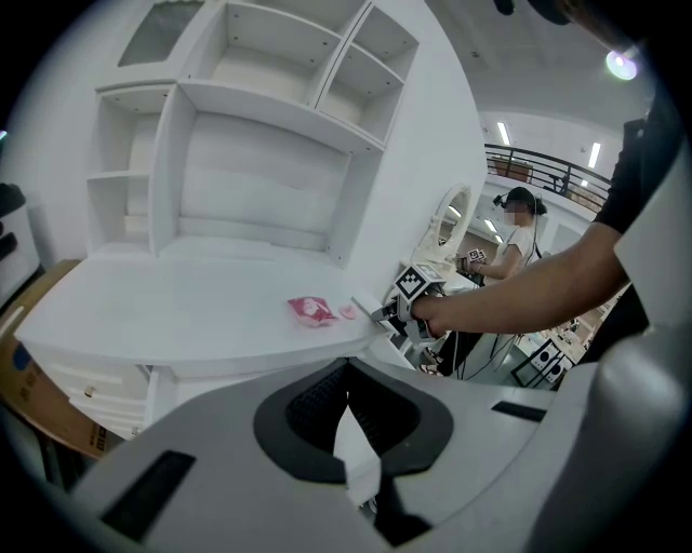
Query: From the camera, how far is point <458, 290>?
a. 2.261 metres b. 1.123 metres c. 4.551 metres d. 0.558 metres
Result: b. 1.123 metres
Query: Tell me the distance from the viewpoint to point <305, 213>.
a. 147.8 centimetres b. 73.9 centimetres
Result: b. 73.9 centimetres
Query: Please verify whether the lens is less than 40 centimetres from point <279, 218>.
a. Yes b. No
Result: b. No
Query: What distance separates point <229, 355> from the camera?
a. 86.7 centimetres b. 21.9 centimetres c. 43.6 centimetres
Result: b. 21.9 centimetres
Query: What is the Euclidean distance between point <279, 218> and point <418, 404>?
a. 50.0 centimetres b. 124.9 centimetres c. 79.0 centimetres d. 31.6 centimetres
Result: c. 79.0 centimetres
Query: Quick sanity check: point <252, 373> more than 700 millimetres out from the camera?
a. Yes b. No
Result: b. No
